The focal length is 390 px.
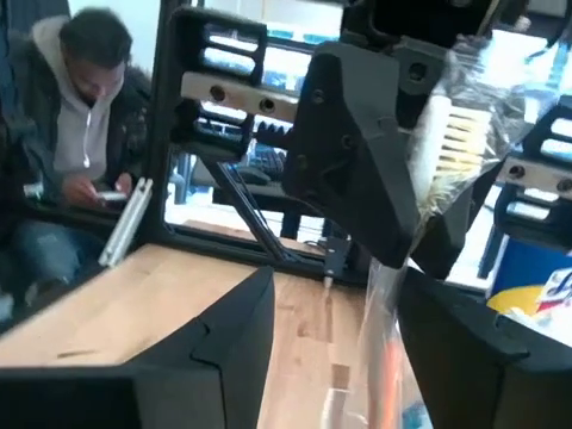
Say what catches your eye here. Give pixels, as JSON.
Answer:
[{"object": "person", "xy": [70, 131]}]

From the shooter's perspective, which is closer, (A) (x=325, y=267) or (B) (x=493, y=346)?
(B) (x=493, y=346)

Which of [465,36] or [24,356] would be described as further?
[24,356]

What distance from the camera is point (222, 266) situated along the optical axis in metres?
0.623

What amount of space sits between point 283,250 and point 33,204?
1.462ft

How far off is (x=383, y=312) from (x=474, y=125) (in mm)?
59

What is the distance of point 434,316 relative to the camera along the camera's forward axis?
0.259 ft

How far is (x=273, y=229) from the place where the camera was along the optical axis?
64.5 cm

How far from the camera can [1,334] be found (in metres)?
0.373

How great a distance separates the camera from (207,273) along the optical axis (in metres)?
0.584

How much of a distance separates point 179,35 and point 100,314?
37.9 centimetres

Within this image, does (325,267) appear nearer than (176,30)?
No

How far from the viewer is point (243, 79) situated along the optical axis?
15.3cm

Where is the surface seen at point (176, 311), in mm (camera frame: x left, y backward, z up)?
(129, -466, -116)

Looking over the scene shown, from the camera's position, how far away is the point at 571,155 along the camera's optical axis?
148 millimetres

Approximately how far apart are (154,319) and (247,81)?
36.1 centimetres

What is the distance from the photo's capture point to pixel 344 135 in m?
0.127

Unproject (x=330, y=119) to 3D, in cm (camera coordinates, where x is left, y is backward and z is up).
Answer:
(-1.5, -13.1, 3.2)
